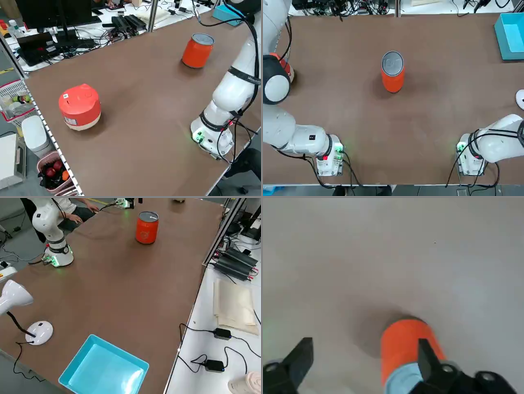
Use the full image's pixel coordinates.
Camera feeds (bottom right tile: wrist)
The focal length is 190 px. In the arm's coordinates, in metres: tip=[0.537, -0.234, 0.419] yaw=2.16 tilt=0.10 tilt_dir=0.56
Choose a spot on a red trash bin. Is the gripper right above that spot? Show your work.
Red trash bin: pixel (409, 351)
Going straight down, the gripper lands at: (376, 266)
Offset right in the image ≈ 0.080 m
Offset up in the image ≈ -0.180 m
Image right, in the arm's axes = (cos(yaw), sin(yaw)) = (cos(2.16), sin(2.16)) = (-0.556, 0.831)
Image up, in the arm's axes = (-sin(yaw), cos(yaw)) = (-0.831, -0.556)
Move = offset right · image right + offset up · image up = 0.080 · (-0.556, 0.831) + (-0.180) · (-0.831, -0.556) = (0.105, 0.167) m
New position = tip + move = (0.537, -0.234) + (0.105, 0.167) = (0.642, -0.067) m
Distance to move = √(0.105² + 0.167²) = 0.197 m
Lined up (within 0.02 m)? 0.197 ≥ 0.02, so no
